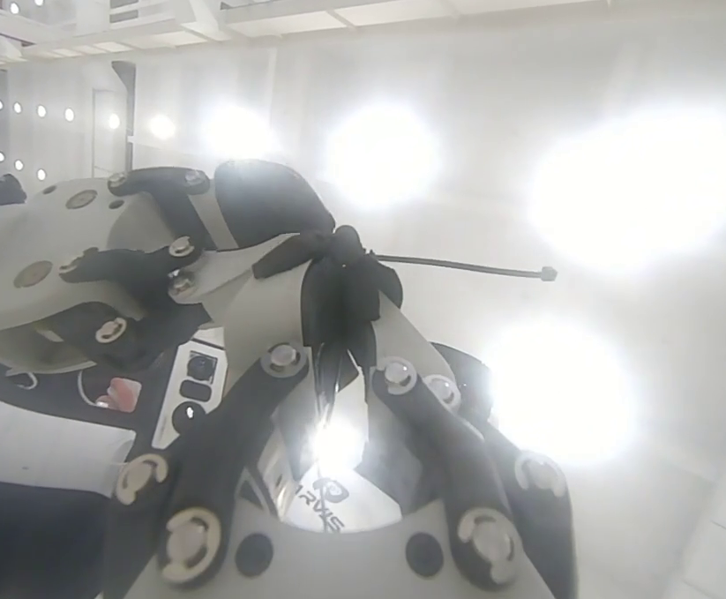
(1) Depth to pixel (461, 140), please. [feet] Leave out the unit.
Solution: 19.8
(2) Which of these two is further from the camera: pixel (30, 71), pixel (697, 98)?
Solution: pixel (30, 71)
(3) Guess how far pixel (391, 64) is from the lens. [feet] Leave out the unit.
Solution: 21.3
(4) how far is it pixel (391, 64) to pixel (697, 98)
[feet] Leave out the unit.
Solution: 14.0
(5) how far pixel (610, 183) from pixel (461, 140)
[feet] Leave out the unit.
Solution: 7.0
